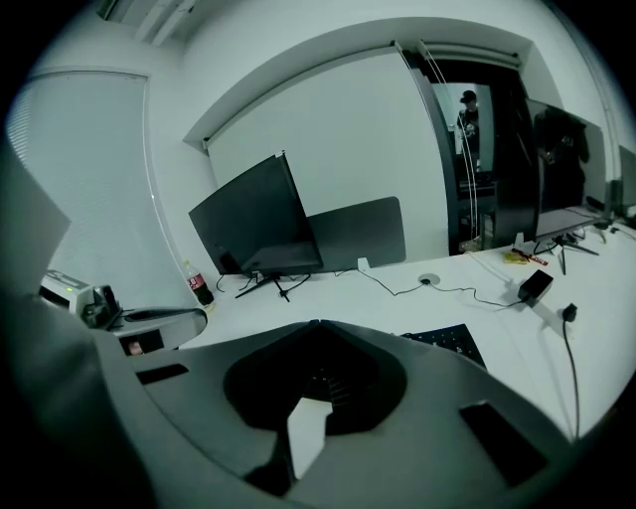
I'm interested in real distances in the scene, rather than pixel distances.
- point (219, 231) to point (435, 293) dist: 82 cm
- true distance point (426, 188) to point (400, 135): 26 cm
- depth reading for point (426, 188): 56 cm
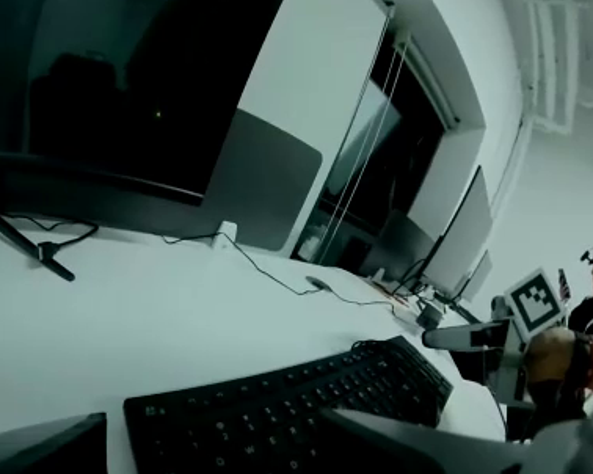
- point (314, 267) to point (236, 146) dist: 38 cm
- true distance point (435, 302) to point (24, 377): 144 cm
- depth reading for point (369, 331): 43 cm
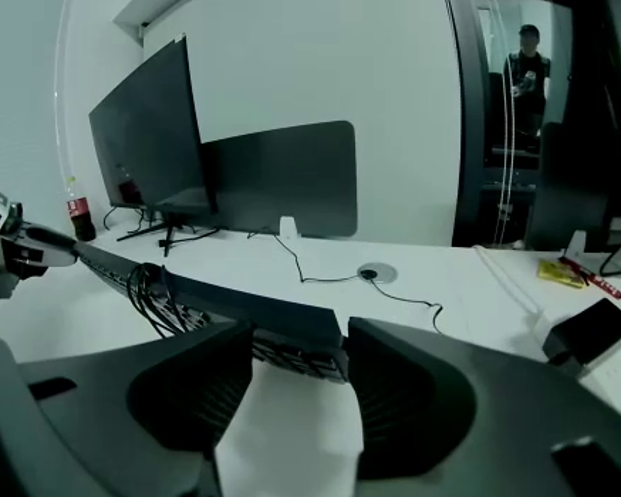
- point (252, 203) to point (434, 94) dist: 56 cm
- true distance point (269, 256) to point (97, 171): 96 cm
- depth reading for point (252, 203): 51 cm
